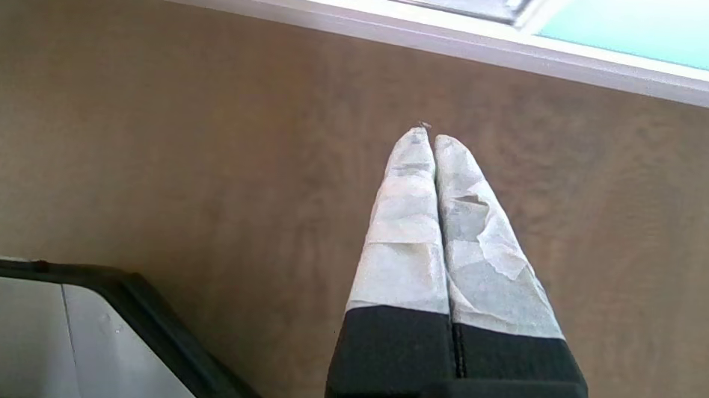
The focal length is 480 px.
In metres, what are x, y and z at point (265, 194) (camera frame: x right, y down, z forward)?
(-0.119, -0.006, 0.667)

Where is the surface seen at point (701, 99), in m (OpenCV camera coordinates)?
(0.495, -0.141, 0.647)

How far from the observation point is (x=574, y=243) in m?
0.666

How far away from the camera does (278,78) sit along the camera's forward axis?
2.188 ft

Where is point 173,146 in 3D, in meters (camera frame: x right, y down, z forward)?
(-0.243, -0.071, 0.669)

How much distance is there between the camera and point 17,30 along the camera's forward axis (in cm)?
67.4

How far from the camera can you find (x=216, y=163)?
0.668 metres

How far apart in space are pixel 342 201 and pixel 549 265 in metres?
0.302

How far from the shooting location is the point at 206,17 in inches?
26.33

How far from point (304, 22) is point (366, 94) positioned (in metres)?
0.130

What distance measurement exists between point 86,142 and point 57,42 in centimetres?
14.5

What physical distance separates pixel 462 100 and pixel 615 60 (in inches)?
7.87

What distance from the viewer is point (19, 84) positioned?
67.4cm

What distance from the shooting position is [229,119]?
668 mm

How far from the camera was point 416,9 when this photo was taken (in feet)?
1.951

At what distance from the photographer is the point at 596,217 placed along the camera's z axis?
664 mm

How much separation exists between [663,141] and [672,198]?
0.083 m

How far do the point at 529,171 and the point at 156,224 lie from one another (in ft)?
1.690
